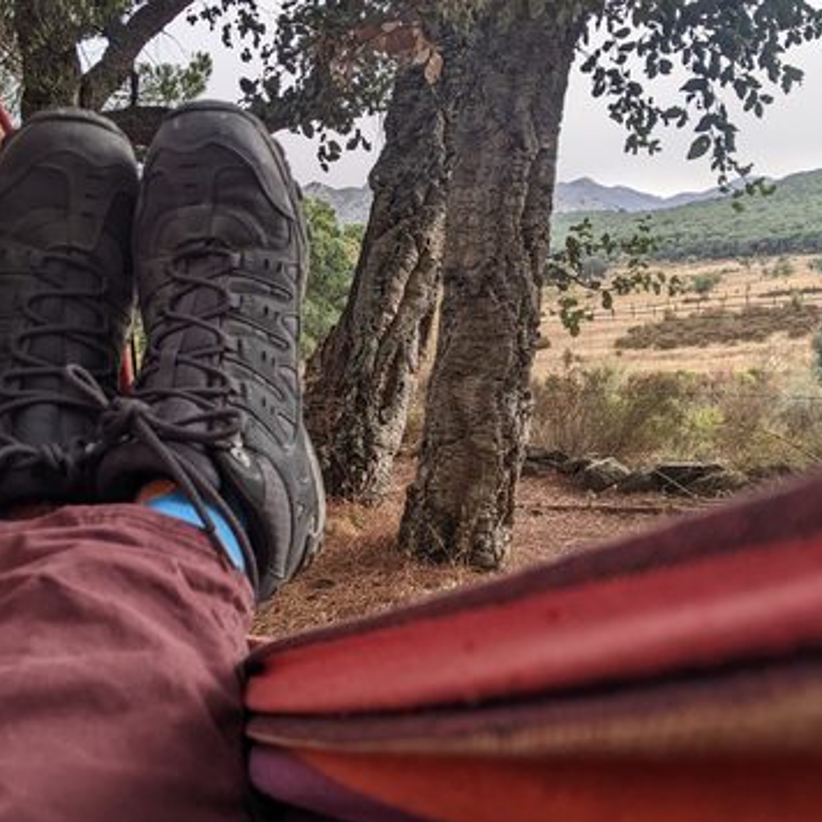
How far away does the blue sock sit from the point where this was shot?
Answer:
Maybe 80.8 centimeters.
Quick question, how long is the hiking boot at 225,338?
Answer:
Somewhere around 28.1 centimeters.
From the camera, how far is the hiking boot at 225,338?
Answer:
Maybe 88.9 centimeters.
